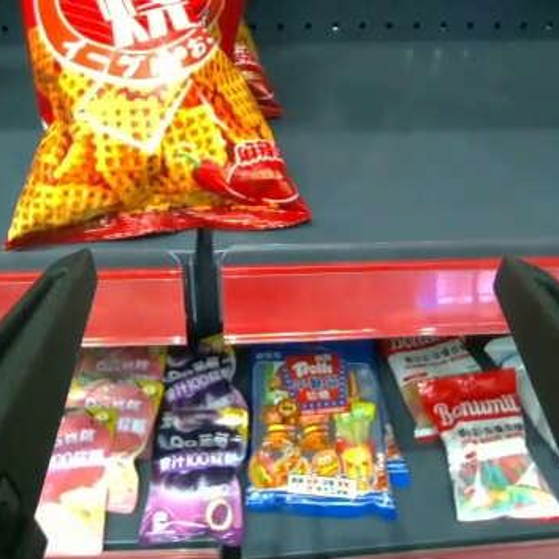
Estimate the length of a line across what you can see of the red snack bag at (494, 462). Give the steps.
True size ≈ 17.0 cm
Edge pixels: (467, 374), (512, 517)
Size in the image = sqrt((512 - 467)^2 + (517 - 374)^2) = 150 px
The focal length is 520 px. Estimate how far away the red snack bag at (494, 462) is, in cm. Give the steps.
Distance from the camera = focal length * true size / size in the image = 520 * 17.0 / 150 = 58.9 cm
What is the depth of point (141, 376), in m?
0.658
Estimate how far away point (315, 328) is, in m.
0.266
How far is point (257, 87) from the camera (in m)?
0.351
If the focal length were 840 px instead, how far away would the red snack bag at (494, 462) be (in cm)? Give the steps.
Distance from the camera = focal length * true size / size in the image = 840 * 17.0 / 150 = 95.2 cm
